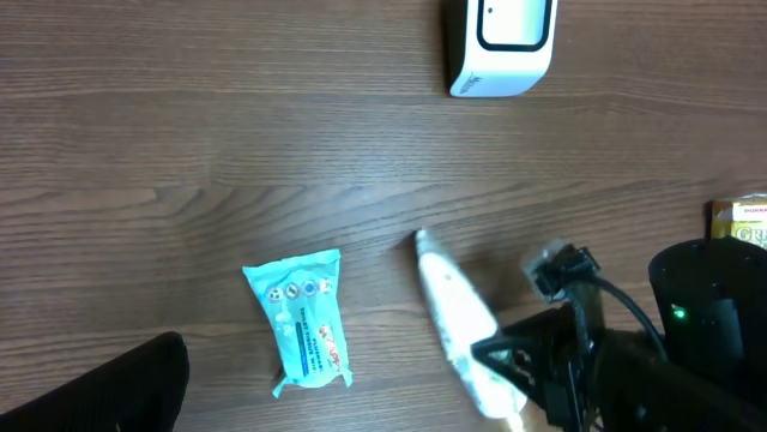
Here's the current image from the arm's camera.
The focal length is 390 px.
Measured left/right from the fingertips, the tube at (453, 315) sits 63 millimetres to the right.
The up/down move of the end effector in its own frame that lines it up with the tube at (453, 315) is 171 millimetres down.
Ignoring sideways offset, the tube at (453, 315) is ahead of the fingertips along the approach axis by 218 millimetres.
